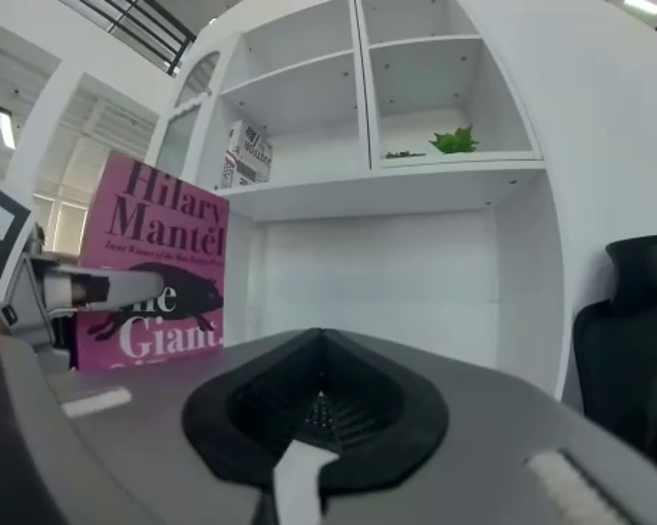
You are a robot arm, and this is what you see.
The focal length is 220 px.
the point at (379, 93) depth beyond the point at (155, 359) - 11 inches.
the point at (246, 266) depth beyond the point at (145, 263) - 18 inches.
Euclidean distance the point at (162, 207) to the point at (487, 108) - 24 inches.
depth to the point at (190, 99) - 20 inches.
